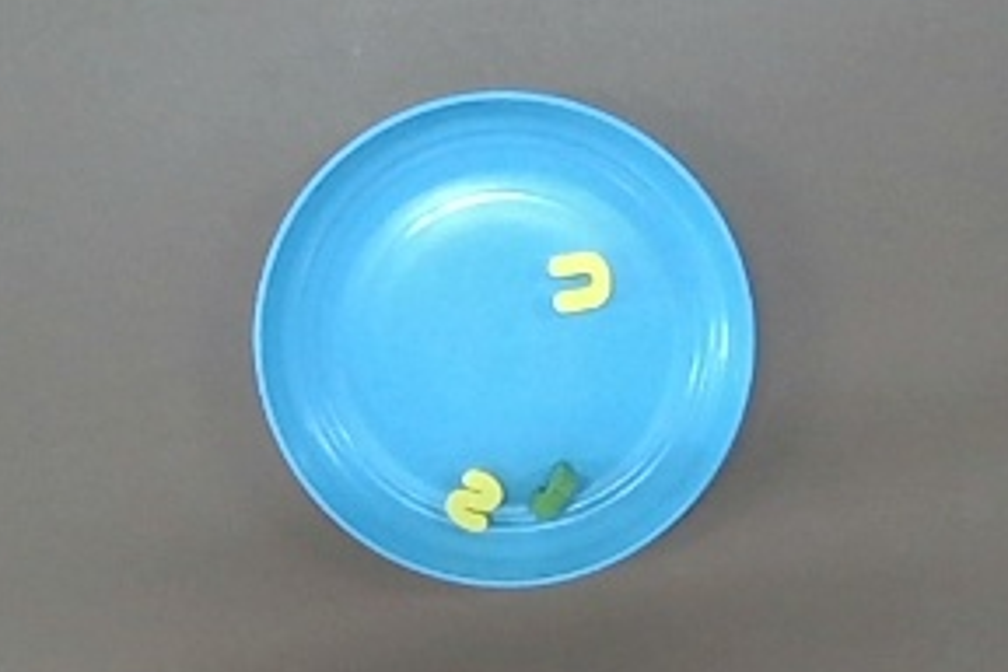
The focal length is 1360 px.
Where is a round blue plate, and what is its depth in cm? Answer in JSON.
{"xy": [421, 355], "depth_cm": 55.7}
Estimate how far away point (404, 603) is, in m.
0.580
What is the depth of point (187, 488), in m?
0.573
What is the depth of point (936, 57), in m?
0.542
